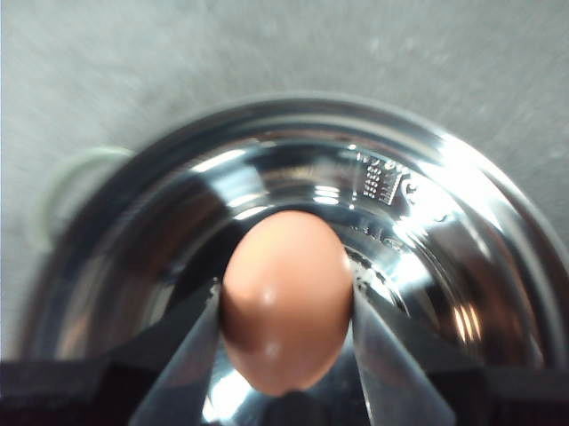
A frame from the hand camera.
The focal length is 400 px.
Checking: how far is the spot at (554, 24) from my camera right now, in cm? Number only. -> 35.4
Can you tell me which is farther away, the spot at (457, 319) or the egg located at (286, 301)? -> spot at (457, 319)
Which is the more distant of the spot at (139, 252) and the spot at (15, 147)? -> spot at (15, 147)
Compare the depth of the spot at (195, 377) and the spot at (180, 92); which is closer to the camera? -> spot at (195, 377)
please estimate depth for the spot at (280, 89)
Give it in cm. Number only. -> 36.3
